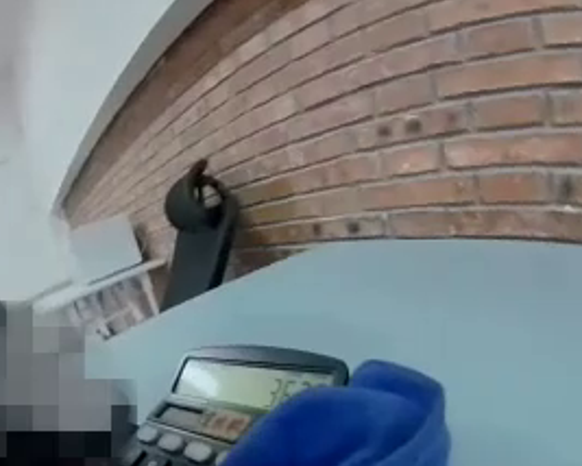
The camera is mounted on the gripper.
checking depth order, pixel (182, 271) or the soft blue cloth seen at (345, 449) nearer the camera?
soft blue cloth seen at (345, 449)
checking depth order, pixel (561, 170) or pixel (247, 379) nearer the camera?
pixel (247, 379)
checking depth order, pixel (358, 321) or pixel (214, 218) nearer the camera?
pixel (358, 321)
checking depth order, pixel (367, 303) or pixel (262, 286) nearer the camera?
pixel (367, 303)
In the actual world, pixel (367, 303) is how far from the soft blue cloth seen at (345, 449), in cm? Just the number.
27.0
